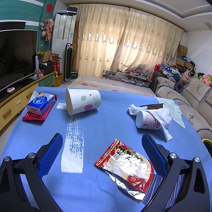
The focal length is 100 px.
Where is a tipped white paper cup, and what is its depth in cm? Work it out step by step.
Location: (83, 101)
Endpoints: (83, 89), (83, 112)
Size in the image = 112 - 89 = 23 px
Real size ≈ 5.8 cm
Depth = focal length × real size / size in the image = 100 × 5.8 / 23 = 25.2 cm
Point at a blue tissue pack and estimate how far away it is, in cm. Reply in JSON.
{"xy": [41, 103], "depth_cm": 22.5}
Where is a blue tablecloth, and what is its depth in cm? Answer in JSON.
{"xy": [95, 127], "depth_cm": 23.1}
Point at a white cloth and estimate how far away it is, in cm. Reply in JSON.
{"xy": [160, 117], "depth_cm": 22.0}
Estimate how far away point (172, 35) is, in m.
1.681
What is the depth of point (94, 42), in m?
2.230
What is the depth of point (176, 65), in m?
1.899
